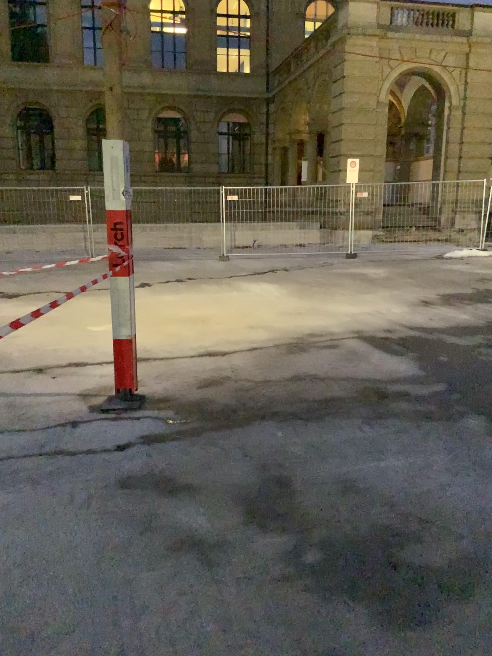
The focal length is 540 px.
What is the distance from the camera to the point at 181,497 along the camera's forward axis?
293cm

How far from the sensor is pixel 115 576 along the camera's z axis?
231cm

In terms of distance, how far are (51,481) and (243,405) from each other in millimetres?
1611

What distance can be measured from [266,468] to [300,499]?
0.39 meters

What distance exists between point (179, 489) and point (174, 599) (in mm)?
864

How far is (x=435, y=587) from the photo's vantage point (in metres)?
2.20

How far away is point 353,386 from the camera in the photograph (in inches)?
180

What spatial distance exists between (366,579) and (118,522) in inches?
48.1

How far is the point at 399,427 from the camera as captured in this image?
12.2 ft

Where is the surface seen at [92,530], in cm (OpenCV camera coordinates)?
(-74, 102, 265)

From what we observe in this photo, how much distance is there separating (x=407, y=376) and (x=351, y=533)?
96.1 inches

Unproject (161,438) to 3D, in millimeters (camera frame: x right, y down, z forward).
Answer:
(-566, 796, 3689)

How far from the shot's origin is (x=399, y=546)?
2459mm

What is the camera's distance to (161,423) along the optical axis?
3941 mm

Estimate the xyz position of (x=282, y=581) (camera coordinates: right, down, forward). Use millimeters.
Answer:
(153, 1080, 2252)

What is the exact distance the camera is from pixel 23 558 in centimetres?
245

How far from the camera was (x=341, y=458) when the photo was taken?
331 cm
